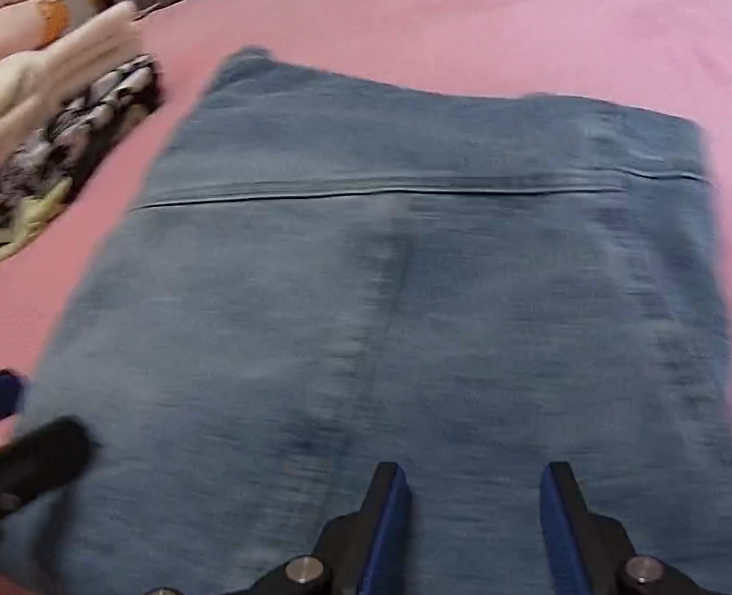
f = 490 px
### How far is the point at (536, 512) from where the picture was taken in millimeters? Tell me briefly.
Estimated at 110mm.

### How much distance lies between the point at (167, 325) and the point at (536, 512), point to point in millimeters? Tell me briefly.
Around 143mm, point to point.

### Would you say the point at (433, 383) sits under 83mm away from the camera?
no

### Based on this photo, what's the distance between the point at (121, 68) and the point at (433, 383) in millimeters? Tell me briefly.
Best guess: 531mm.

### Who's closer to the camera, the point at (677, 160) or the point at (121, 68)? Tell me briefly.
The point at (677, 160) is nearer the lens.

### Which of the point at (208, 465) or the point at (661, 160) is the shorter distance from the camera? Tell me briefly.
The point at (208, 465) is closer.

